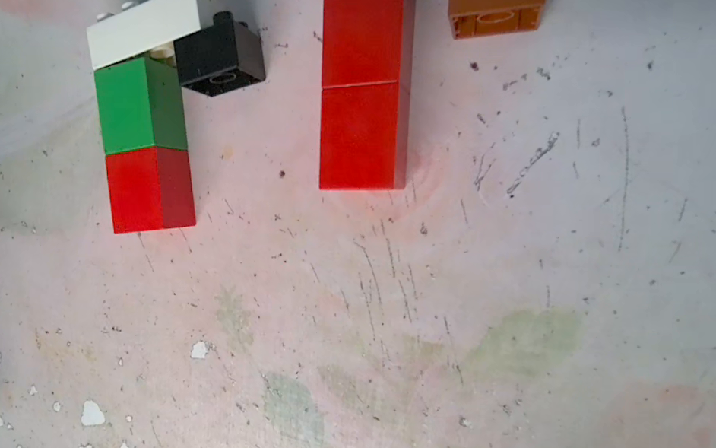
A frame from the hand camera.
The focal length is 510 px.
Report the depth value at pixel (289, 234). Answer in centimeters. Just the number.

27.0

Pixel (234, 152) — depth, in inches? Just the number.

10.8

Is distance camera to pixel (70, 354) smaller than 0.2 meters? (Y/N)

N.

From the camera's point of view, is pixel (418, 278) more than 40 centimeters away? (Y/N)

N.

